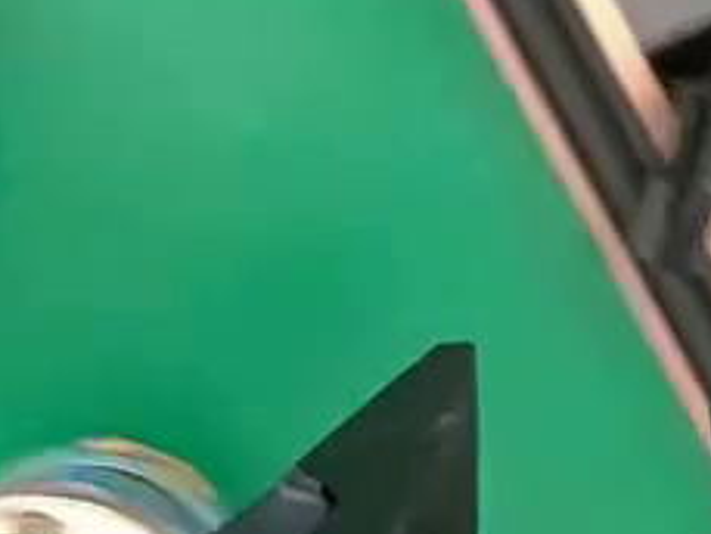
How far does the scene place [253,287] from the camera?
31.9 centimetres

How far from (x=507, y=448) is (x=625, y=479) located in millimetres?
42

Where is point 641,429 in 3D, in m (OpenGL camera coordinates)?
(0.095, -0.054, -0.328)

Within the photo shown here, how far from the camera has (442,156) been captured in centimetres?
32.1

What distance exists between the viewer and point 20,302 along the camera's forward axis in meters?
0.316

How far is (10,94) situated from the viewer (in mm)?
313

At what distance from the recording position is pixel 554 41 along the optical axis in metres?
0.311

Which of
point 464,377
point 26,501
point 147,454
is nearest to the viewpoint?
point 464,377

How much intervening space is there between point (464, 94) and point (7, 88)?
13.7cm

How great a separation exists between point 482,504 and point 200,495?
0.088 meters

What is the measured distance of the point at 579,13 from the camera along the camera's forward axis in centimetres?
30.6

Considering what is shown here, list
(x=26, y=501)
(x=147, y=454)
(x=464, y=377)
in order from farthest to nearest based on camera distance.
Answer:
(x=147, y=454)
(x=26, y=501)
(x=464, y=377)

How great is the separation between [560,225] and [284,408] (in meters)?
0.105

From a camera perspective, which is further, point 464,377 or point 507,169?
point 507,169

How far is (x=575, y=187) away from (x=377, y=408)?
24.6 centimetres

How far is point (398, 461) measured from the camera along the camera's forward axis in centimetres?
7.7

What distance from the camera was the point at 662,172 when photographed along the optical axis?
0.996 ft

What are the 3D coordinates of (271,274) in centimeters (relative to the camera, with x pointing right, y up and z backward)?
(-2.5, -0.2, -32.0)

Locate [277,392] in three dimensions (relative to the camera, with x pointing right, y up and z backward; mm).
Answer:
(-23, -39, -321)

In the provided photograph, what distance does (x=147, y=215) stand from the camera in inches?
12.47

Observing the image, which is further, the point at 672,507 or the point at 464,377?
the point at 672,507

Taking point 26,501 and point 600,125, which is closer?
point 26,501

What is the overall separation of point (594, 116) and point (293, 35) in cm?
9.7
